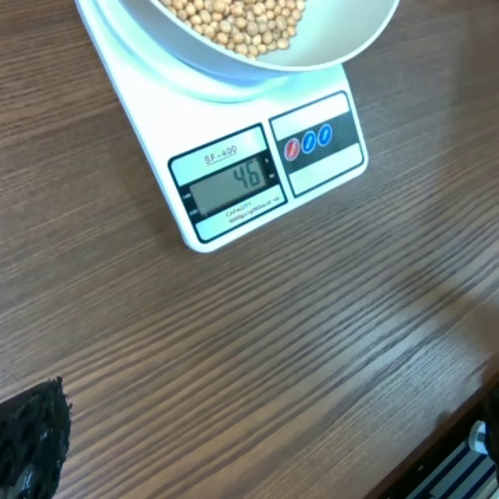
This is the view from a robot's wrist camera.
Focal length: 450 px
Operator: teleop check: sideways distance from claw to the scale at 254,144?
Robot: left: 2.1 centimeters
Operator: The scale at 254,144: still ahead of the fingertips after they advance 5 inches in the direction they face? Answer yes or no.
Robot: yes
